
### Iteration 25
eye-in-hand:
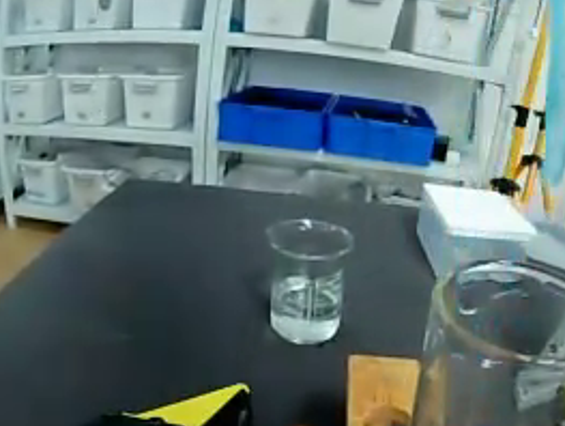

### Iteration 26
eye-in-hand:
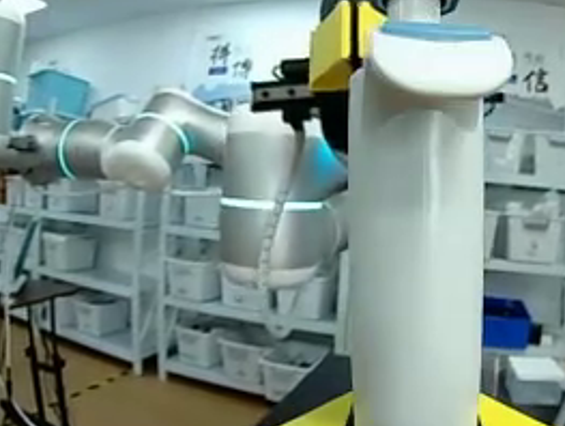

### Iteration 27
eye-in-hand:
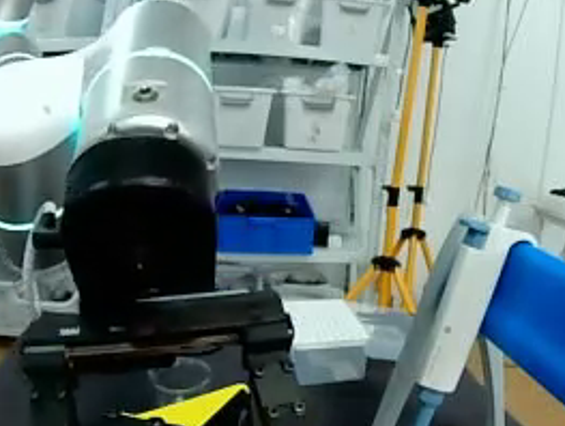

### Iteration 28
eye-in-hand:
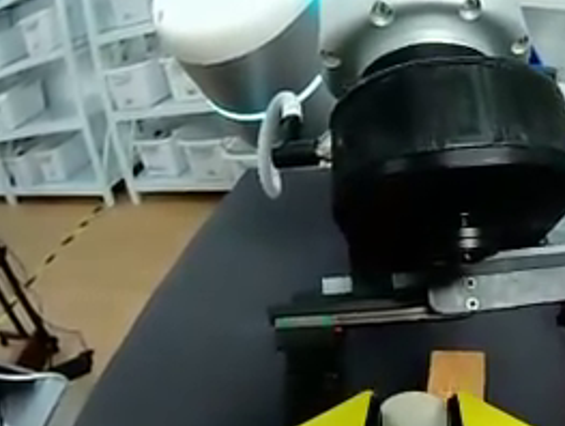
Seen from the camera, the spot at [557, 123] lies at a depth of 90mm.
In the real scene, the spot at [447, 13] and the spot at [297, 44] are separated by 119mm, point to point.
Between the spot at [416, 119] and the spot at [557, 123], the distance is 35mm.
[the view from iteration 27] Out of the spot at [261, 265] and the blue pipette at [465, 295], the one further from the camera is the spot at [261, 265].
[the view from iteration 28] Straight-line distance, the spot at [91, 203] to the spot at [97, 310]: 1096mm.
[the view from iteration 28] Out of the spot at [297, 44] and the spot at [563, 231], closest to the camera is the spot at [297, 44].
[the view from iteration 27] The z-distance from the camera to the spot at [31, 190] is 308mm.
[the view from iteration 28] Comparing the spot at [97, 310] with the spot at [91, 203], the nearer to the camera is the spot at [97, 310].
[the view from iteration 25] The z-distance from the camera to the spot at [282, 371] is 324mm.
